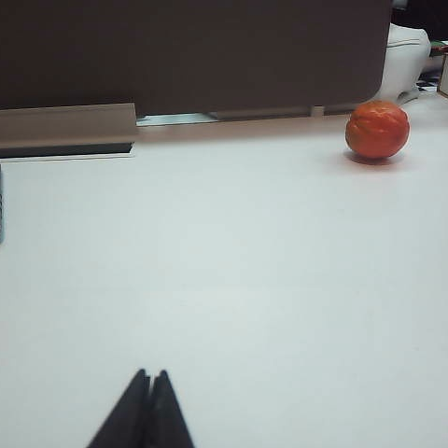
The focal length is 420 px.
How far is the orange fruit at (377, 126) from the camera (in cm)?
53.1
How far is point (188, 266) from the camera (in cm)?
39.2
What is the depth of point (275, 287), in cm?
35.8
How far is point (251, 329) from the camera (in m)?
0.32
